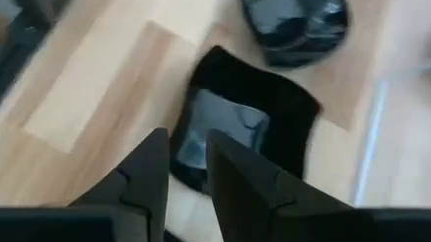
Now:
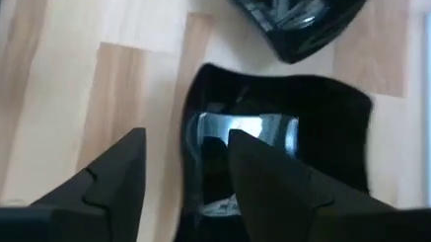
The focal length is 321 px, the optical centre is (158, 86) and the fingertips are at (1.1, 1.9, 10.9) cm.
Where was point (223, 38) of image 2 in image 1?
[232, 46]
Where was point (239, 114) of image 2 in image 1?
[228, 98]
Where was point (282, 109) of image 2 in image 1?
[261, 105]
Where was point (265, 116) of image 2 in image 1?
[247, 107]
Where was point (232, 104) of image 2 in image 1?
[226, 87]
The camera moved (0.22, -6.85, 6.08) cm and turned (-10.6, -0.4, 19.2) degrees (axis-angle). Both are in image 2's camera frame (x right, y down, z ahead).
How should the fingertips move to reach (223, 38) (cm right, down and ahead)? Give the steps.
Same point in image 1: (232, 46)
Lens distortion: small
Corrected for the turn = (232, 46) rotated by (10.6, 0.4, -19.2) degrees = (210, -40)
Shift in y = -40 - 38 = -78 px
Pixels from centre = -40 - 86 = -126 px
Depth = (focal length × move down - pixels from centre × move ahead) / shift = (321 × (-6.85) - (-126) × 6.08) / (-78) = (-2198.85 - (-766.08)) / (-78) = -1432.77 / (-78) = 18.4 cm
Right of the camera = (x - centre x) × depth / focal length = (223 - 158) × 18.4 / 321 = 3.7 cm
Down from the camera = (y - centre y) × depth / focal length = (38 - 86) × 18.4 / 321 = -2.8 cm
Offset = (right, down, depth) - fingertips = (3.7, -2.8, 18.4) - (1.1, 1.9, 10.9) = (2.6, -4.7, 7.5) cm
Between the fingers? no
